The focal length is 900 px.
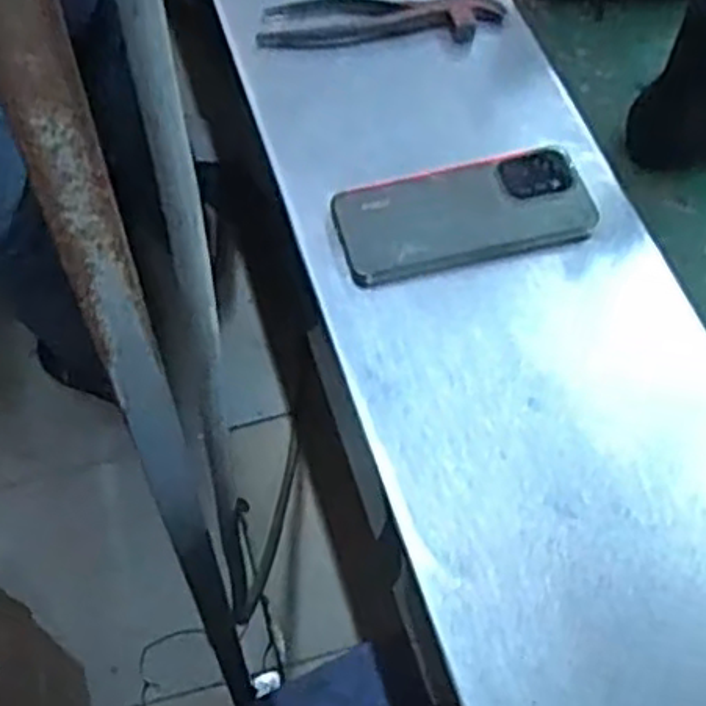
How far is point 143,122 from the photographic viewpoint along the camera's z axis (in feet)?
1.183

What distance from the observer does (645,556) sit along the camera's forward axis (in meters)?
0.520

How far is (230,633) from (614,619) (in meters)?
0.515

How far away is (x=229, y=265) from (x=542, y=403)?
109.7 cm

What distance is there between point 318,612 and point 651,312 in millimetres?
814

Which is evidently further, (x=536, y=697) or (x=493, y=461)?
(x=493, y=461)

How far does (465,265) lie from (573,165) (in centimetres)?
10.9

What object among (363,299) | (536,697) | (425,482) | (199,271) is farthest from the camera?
(363,299)

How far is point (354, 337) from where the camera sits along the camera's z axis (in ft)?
1.985

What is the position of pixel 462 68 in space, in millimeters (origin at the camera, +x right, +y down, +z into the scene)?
(82, -216, 748)

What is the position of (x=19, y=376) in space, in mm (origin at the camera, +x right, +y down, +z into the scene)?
(-560, 40, 1478)

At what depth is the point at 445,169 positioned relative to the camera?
0.678m

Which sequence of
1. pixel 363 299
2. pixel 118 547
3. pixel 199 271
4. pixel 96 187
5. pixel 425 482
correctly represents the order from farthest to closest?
1. pixel 118 547
2. pixel 363 299
3. pixel 425 482
4. pixel 199 271
5. pixel 96 187

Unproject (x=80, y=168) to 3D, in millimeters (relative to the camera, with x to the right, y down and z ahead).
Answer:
(-105, -70, 353)

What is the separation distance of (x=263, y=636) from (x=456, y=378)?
794mm

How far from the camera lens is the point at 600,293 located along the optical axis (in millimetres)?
621

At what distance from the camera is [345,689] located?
0.944 meters

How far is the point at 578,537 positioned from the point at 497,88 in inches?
14.54

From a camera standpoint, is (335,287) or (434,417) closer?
(434,417)

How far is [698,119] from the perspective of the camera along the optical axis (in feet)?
2.221

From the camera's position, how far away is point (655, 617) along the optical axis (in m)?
0.500

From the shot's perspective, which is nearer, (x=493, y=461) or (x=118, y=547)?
(x=493, y=461)

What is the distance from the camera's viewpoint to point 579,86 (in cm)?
76.9
